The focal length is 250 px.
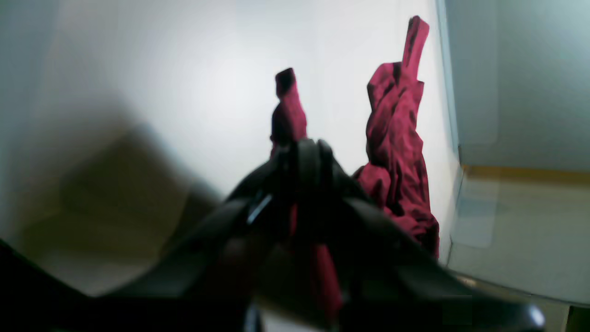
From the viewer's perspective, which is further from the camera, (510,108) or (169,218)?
(510,108)

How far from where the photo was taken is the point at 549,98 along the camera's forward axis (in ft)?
2.028

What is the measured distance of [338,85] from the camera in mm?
301

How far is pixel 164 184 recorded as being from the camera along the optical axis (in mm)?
163

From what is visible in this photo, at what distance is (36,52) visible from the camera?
117 millimetres

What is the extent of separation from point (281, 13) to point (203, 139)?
0.463 ft

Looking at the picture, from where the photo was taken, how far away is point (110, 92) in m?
0.139

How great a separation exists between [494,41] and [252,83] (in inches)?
26.84

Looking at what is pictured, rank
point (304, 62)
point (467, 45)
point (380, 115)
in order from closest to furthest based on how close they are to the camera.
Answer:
1. point (304, 62)
2. point (380, 115)
3. point (467, 45)

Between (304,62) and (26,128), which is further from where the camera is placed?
(304,62)

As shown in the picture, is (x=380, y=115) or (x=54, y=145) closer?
(x=54, y=145)

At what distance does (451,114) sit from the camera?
71.1 cm

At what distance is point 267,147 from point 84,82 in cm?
12.8

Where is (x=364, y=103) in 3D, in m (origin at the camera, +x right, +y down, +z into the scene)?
(0.089, -0.091, 0.348)

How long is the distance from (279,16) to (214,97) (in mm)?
105

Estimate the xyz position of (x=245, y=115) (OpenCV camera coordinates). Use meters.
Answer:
(-0.045, -0.044, 0.205)

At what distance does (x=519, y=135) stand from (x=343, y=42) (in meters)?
0.715

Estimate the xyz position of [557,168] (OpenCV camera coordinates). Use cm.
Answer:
(76.0, 0.1, 72.7)

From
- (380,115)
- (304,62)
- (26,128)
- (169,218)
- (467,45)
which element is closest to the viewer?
(26,128)

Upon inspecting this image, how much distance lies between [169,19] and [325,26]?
17.2 cm

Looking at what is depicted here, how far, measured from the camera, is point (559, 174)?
2.652 feet

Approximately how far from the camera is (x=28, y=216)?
118mm

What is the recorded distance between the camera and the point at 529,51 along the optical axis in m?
0.574
